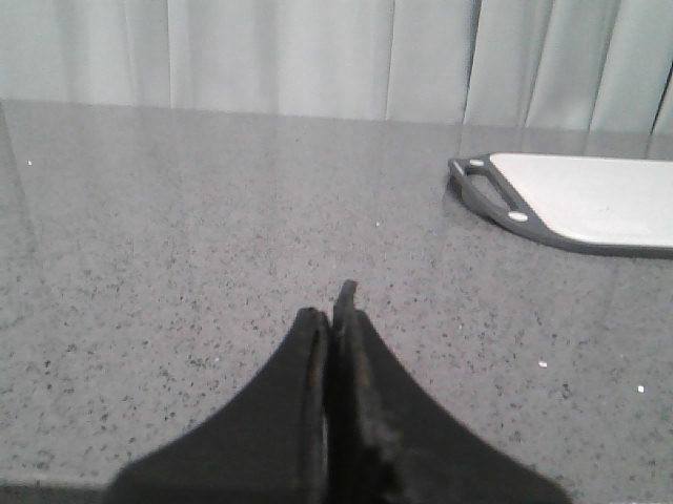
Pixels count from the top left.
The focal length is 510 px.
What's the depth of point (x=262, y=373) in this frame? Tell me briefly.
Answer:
It's 9.0 cm away.
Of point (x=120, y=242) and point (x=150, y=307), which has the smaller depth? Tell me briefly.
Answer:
Point (x=150, y=307) is in front.
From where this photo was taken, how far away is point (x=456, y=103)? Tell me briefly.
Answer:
It's roughly 75.5 cm from the lens.
